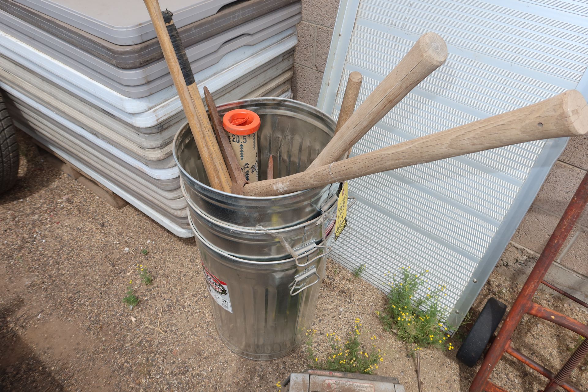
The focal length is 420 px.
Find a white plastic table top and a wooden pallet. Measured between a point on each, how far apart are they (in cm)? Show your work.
White plastic table top: pixel (118, 190), depth ≈ 168.6 cm
Wooden pallet: pixel (80, 177), depth ≈ 194.2 cm
Offset in the image plane ≈ 29.4 cm
Depth offset = 194.2 - 168.6 = 25.6 cm
Distance = sqrt(offset in the image plane^2 + depth offset^2) = sqrt(29.4^2 + 25.6^2) = 39.0 cm
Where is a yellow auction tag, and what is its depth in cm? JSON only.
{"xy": [341, 212], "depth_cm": 109.2}
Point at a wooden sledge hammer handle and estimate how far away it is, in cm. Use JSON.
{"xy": [386, 96], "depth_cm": 76.3}
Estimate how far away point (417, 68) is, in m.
0.708
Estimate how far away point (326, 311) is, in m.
1.531
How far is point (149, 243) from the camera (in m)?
1.723
